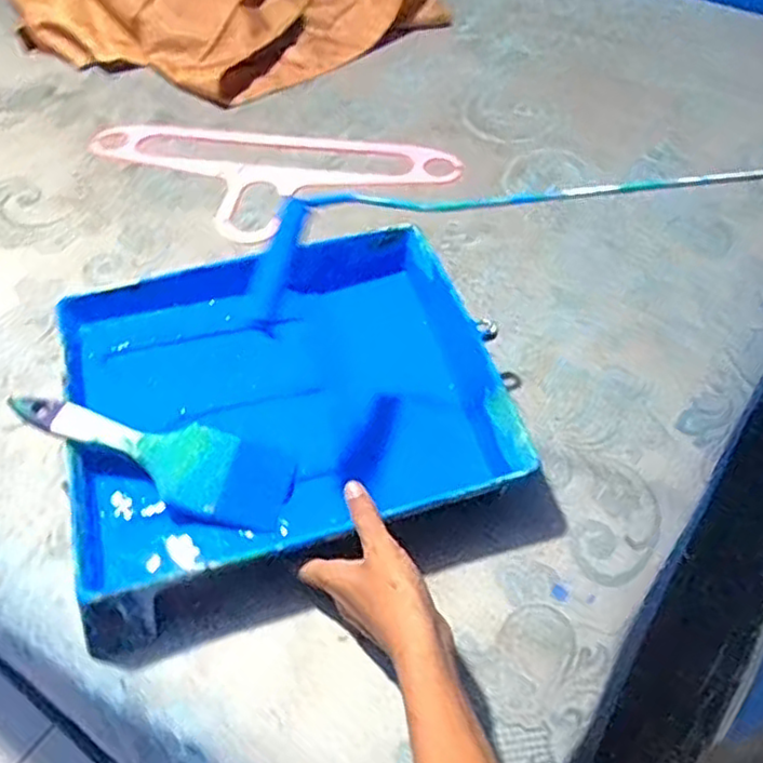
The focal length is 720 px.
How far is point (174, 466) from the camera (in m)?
0.548
